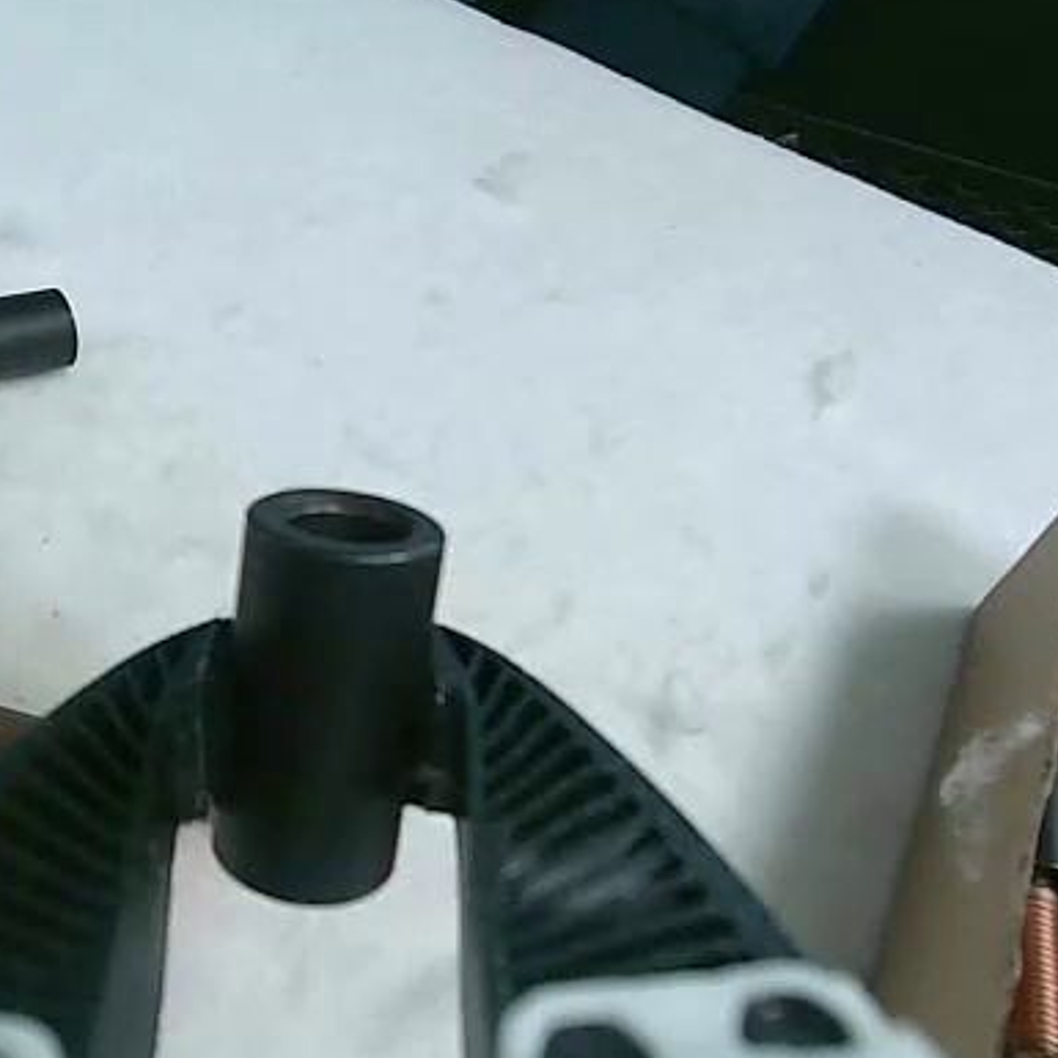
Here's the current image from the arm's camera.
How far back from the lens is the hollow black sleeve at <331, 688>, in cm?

12.1

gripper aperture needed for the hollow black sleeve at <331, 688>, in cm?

2.1

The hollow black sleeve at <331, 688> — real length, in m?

0.042

